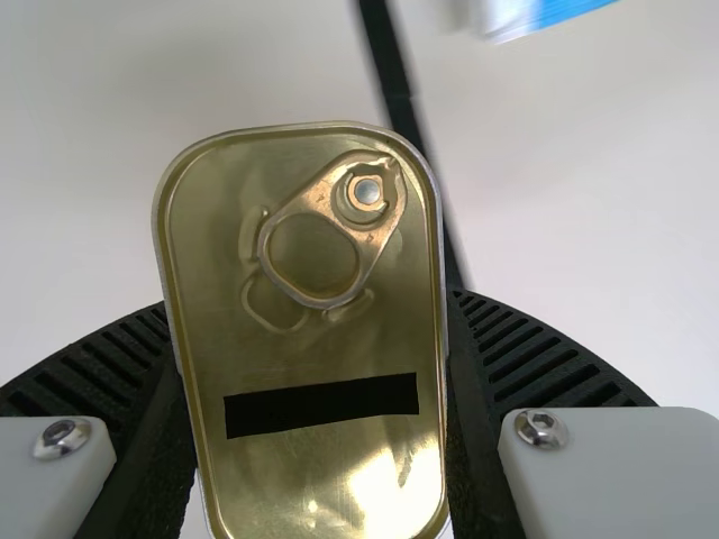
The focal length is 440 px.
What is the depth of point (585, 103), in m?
0.226
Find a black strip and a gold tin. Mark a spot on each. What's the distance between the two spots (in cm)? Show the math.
Black strip: pixel (288, 409), depth ≈ 8.7 cm
Gold tin: pixel (298, 233), depth ≈ 8.3 cm
Difference in the image plane ≈ 3.5 cm
Depth difference = 8.7 - 8.3 = 0.4 cm
Straight-line distance = sqrt(difference in the image plane^2 + depth difference^2) = sqrt(3.5^2 + 0.4^2) = 3.5 cm
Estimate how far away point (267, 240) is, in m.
0.083
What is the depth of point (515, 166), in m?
0.230
